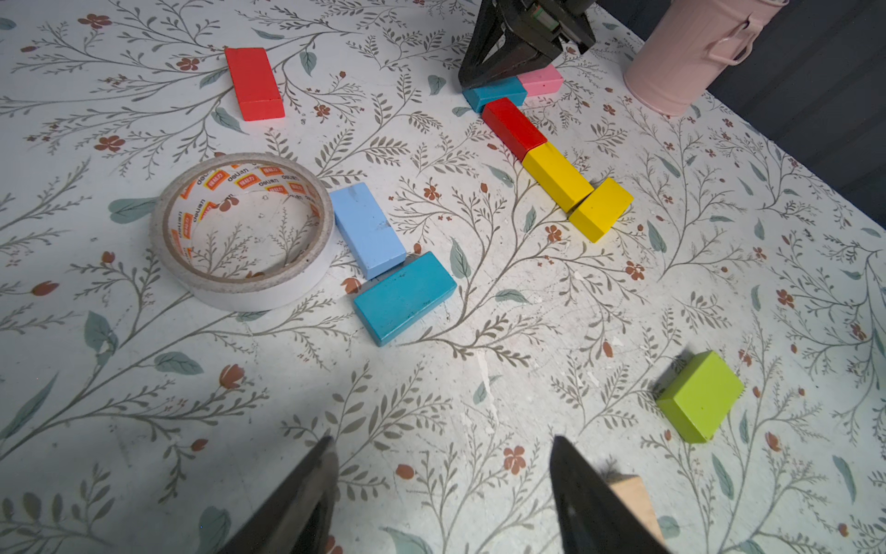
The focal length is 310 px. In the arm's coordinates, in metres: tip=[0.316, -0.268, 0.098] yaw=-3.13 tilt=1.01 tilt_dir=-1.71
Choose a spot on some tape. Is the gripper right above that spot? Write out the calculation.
Tape: pixel (239, 230)
Where the gripper would land: (408, 459)
Error right in the image ≈ -0.115 m
Error up in the image ≈ 0.119 m
Image right, in the arm's axes = (cos(yaw), sin(yaw)) = (cos(-3.13), sin(-3.13)) = (-1.000, -0.012)
Image up, in the arm's axes = (-sin(yaw), cos(yaw)) = (0.012, -1.000)
Move = error right × image right + error up × image up = -0.115 × (-1.000, -0.012) + 0.119 × (0.012, -1.000) = (0.116, -0.118) m
Goal = tip + move = (0.316, -0.268) + (0.116, -0.118) = (0.432, -0.386) m
Distance to move = √(0.116² + (-0.118)²) = 0.165 m
Lined up (within 0.02 m)? 0.165 ≥ 0.02, so no
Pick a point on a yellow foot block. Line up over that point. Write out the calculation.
Yellow foot block: pixel (601, 208)
Where the gripper would land: (408, 459)
Error right in the image ≈ 0.154 m
Error up in the image ≈ 0.173 m
Image right, in the arm's axes = (cos(yaw), sin(yaw)) = (cos(-3.13), sin(-3.13)) = (-1.000, -0.012)
Image up, in the arm's axes = (-sin(yaw), cos(yaw)) = (0.012, -1.000)
Move = error right × image right + error up × image up = 0.154 × (-1.000, -0.012) + 0.173 × (0.012, -1.000) = (-0.152, -0.175) m
Goal = tip + move = (0.316, -0.268) + (-0.152, -0.175) = (0.164, -0.443) m
Distance to move = √((-0.152)² + (-0.175)²) = 0.232 m
Already lined up (within 0.02 m)? 0.232 ≥ 0.02, so no
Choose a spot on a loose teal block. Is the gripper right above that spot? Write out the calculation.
Loose teal block: pixel (404, 297)
Where the gripper would land: (408, 459)
Error right in the image ≈ -0.008 m
Error up in the image ≈ 0.080 m
Image right, in the arm's axes = (cos(yaw), sin(yaw)) = (cos(-3.13), sin(-3.13)) = (-1.000, -0.012)
Image up, in the arm's axes = (-sin(yaw), cos(yaw)) = (0.012, -1.000)
Move = error right × image right + error up × image up = -0.008 × (-1.000, -0.012) + 0.080 × (0.012, -1.000) = (0.009, -0.080) m
Goal = tip + move = (0.316, -0.268) + (0.009, -0.080) = (0.325, -0.348) m
Distance to move = √(0.009² + (-0.080)²) = 0.081 m
Lined up (within 0.02 m)? 0.081 ≥ 0.02, so no
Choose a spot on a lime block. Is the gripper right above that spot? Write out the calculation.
Lime block: pixel (700, 396)
Where the gripper would land: (408, 459)
Error right in the image ≈ 0.191 m
Error up in the image ≈ 0.033 m
Image right, in the arm's axes = (cos(yaw), sin(yaw)) = (cos(-3.13), sin(-3.13)) = (-1.000, -0.012)
Image up, in the arm's axes = (-sin(yaw), cos(yaw)) = (0.012, -1.000)
Move = error right × image right + error up × image up = 0.191 × (-1.000, -0.012) + 0.033 × (0.012, -1.000) = (-0.191, -0.035) m
Goal = tip + move = (0.316, -0.268) + (-0.191, -0.035) = (0.125, -0.303) m
Distance to move = √((-0.191)² + (-0.035)²) = 0.194 m
Lined up (within 0.02 m)? 0.194 ≥ 0.02, so no
